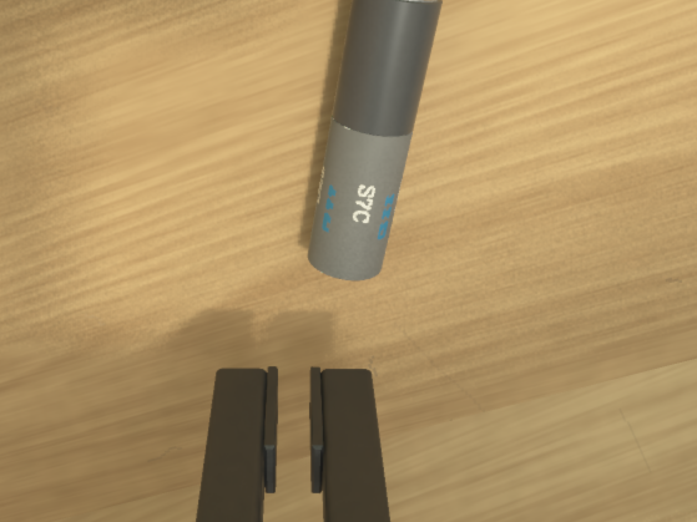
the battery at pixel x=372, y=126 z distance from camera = 128 millimeters
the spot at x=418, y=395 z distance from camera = 174 millimeters
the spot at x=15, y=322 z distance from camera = 160 millimeters
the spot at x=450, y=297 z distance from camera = 162 millimeters
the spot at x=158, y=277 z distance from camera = 156 millimeters
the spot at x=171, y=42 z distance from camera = 134 millimeters
